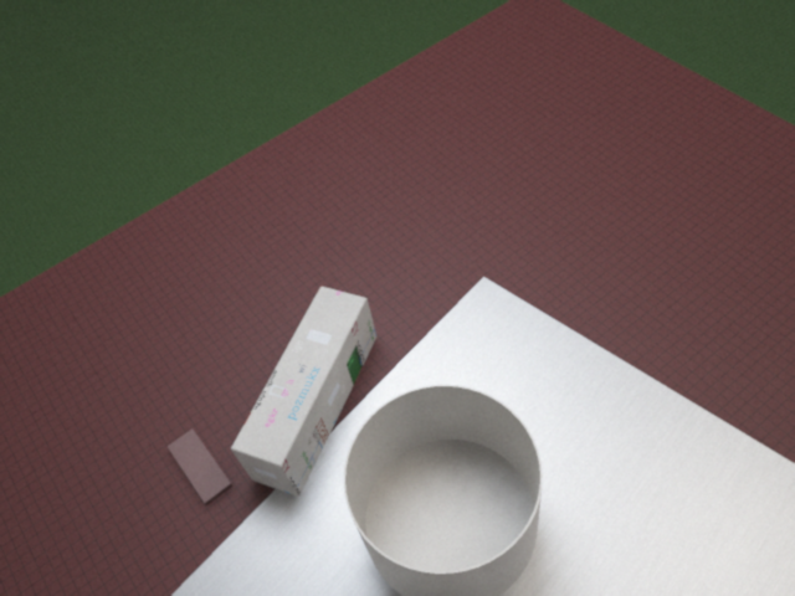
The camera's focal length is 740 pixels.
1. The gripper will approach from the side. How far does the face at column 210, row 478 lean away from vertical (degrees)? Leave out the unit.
90
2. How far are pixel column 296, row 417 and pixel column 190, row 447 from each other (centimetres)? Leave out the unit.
11.0
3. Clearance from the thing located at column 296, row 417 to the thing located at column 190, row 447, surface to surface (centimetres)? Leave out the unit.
1.5
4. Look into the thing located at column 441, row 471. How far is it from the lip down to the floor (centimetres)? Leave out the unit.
8.2
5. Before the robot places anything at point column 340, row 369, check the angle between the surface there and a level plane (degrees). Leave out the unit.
90
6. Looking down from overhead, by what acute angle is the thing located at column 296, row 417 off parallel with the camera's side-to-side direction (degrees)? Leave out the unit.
68
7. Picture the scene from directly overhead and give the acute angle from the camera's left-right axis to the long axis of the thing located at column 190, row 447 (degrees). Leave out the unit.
51
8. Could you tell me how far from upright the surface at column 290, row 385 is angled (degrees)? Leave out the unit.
90
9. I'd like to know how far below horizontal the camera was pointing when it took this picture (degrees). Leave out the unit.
53
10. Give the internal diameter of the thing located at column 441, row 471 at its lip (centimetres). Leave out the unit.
12.1
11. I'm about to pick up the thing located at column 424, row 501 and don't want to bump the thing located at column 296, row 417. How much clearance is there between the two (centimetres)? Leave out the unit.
4.9
